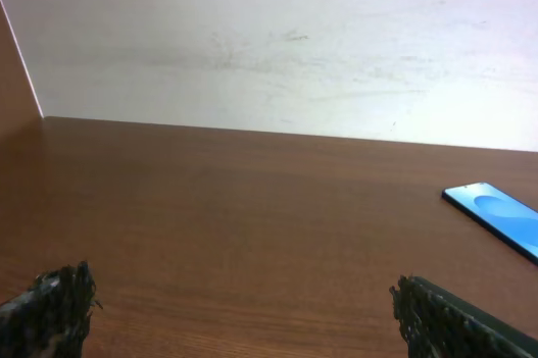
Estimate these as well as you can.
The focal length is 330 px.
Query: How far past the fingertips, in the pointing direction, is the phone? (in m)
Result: 0.224 m
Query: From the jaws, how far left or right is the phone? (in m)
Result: 0.316 m to the right
